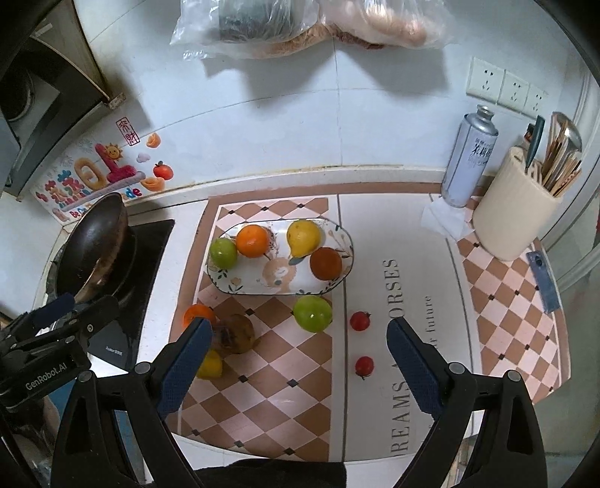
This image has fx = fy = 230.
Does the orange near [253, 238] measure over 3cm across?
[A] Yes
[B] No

[A] Yes

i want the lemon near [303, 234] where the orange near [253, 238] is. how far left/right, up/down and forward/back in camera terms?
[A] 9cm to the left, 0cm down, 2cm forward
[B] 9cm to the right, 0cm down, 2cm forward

[A] 9cm to the left, 0cm down, 2cm forward

